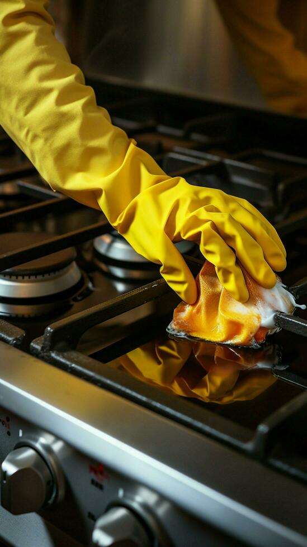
Q1. Pick the nearer of the burner cap near (128, 257) and the surface at (156, 412).
A1. The surface at (156, 412).

Q2. Identify whichever of the surface at (277, 196) and the surface at (261, 390) lies farther from the camera.
A2. The surface at (277, 196).

Q3. Distance of the surface at (164, 441) from the lens? Roughly is fine.
A3. 26 in.

Q4. Give an estimate of the distance between the burner cap near (128, 257) and the surface at (261, 390). Roughly is fine.
A4. 10 in.

Q5. Straight-line distance, the surface at (277, 196) to the surface at (164, 441)? Roughly is fine.
A5. 19 in.

